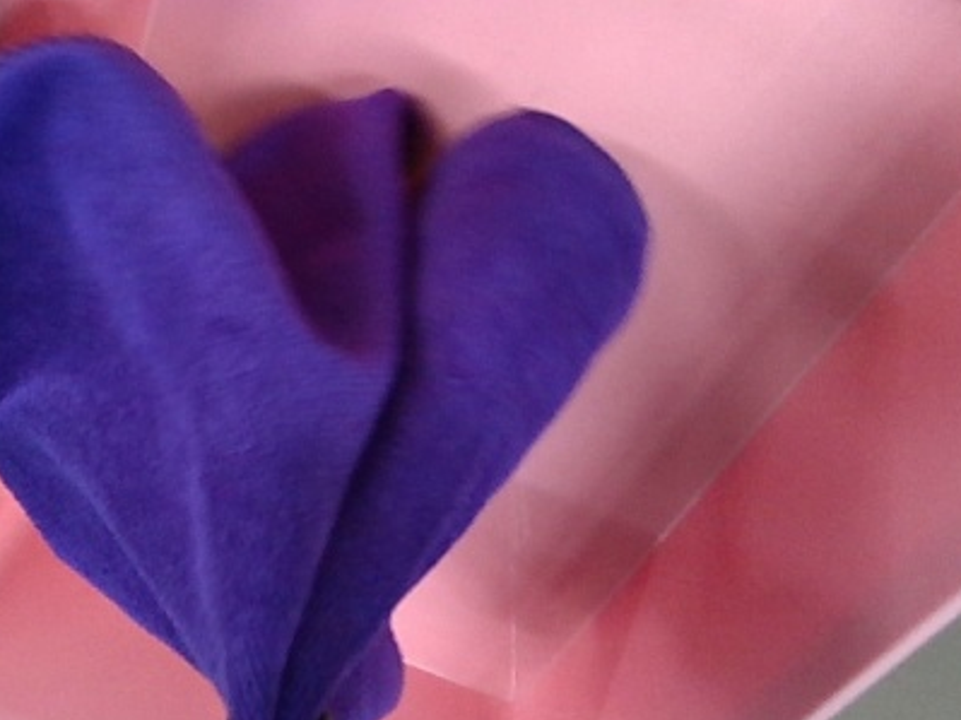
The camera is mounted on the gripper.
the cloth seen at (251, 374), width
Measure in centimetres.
It's about 11.6 cm across.
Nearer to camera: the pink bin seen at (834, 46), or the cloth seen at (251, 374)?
The cloth is the nearer one.
